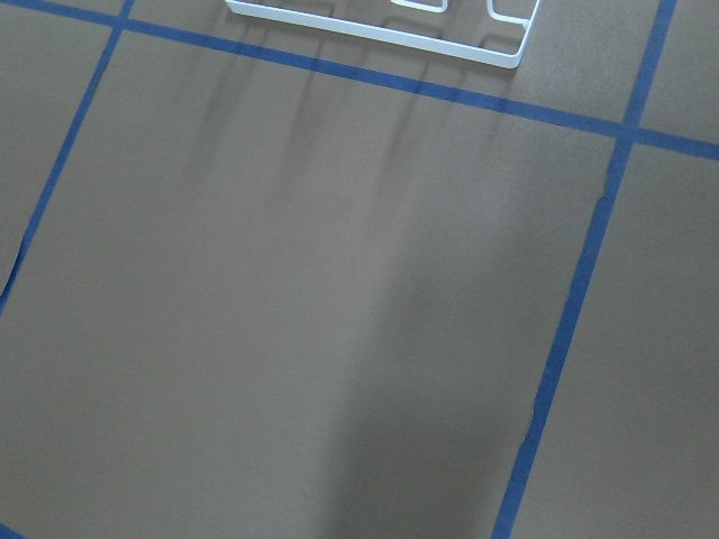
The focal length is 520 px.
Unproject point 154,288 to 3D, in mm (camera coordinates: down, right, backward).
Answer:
(15, -152, -382)

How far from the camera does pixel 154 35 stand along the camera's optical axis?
1.382 feet

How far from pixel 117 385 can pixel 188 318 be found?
0.072 metres

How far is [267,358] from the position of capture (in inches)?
13.93

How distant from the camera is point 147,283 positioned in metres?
0.384

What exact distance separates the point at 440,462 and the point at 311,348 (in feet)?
0.357

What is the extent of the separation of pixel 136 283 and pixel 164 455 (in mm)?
125

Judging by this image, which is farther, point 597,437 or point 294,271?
point 294,271

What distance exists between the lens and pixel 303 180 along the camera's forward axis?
1.216 feet

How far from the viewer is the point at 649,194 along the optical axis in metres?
0.318

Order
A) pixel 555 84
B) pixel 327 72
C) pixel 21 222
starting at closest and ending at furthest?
pixel 555 84, pixel 327 72, pixel 21 222

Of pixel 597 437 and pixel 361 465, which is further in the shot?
pixel 361 465

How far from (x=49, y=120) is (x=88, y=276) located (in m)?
0.143

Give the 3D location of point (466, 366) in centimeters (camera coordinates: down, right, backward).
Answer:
(6.2, 6.6, -32.5)

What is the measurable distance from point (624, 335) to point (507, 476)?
10.9 cm

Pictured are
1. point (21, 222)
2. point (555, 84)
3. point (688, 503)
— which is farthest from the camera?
point (21, 222)

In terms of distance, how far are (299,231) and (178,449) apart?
172mm

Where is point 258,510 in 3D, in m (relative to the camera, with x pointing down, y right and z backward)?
(0.158, -0.066, -0.338)

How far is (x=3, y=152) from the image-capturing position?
43.5 centimetres

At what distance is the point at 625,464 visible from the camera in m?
0.296

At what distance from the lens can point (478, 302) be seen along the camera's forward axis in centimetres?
33.0

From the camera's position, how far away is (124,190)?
0.403 m
